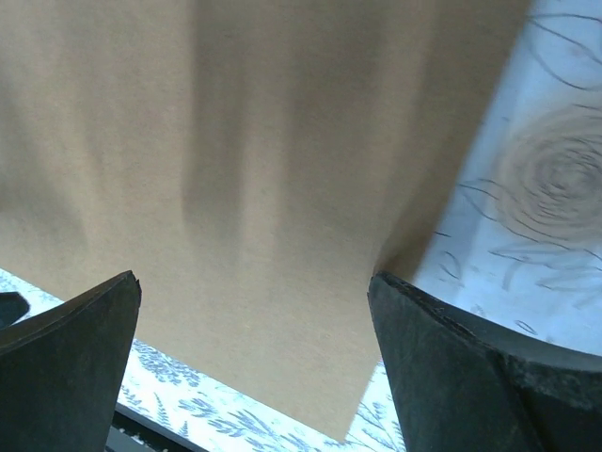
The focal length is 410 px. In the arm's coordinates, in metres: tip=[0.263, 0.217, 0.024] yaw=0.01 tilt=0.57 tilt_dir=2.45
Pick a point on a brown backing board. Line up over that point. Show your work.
Brown backing board: at (242, 132)
Spot straight below the gripper: (279, 249)
Error right in the picture ~ -0.016 m
Error up in the picture ~ 0.047 m
Picture right, in the arm's axes = (cos(yaw), sin(yaw)) = (cos(0.01), sin(0.01)) = (1.000, 0.010)
Picture up, in the arm's axes = (-sin(yaw), cos(yaw)) = (-0.010, 1.000)
Move = error right * picture right + error up * picture up = -0.016 * (1.000, 0.010) + 0.047 * (-0.010, 1.000) = (-0.016, 0.047) m
Goal = tip + move = (0.263, 0.217) + (-0.016, 0.047) = (0.247, 0.264) m
Distance to move = sqrt((-0.016)**2 + 0.047**2) = 0.050 m
Lined up already (within 0.02 m)? 0.050 >= 0.02, so no
